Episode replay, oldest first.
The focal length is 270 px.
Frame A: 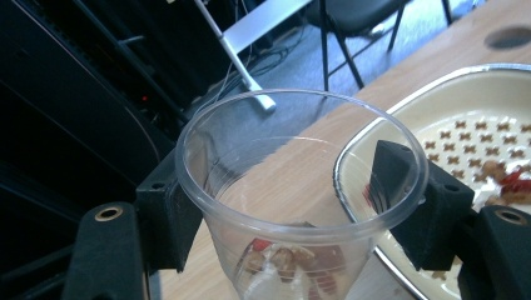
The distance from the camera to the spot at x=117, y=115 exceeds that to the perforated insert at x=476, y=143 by 0.96 m.
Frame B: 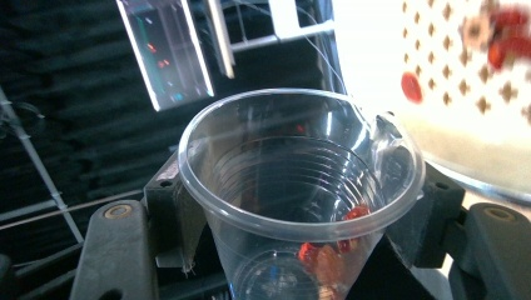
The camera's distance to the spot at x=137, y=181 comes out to 2.11 m.
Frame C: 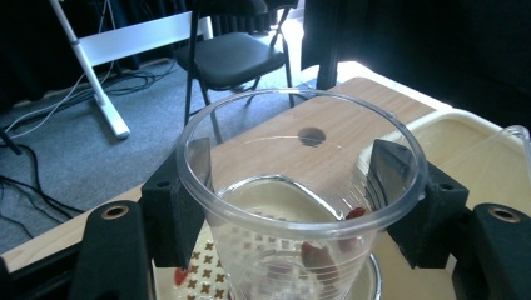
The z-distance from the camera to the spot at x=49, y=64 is 1.62 m.
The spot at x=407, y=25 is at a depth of 1.36 m.
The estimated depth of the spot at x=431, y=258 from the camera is 0.08 m.
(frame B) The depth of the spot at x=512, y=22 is 0.09 m.
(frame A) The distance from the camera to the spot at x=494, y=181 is 0.15 m.
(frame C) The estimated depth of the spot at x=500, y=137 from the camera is 0.26 m.
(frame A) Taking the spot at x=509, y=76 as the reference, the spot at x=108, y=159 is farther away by 1.04 m.
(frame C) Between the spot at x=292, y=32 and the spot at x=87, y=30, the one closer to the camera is the spot at x=87, y=30.
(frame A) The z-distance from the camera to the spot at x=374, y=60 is 1.42 m.
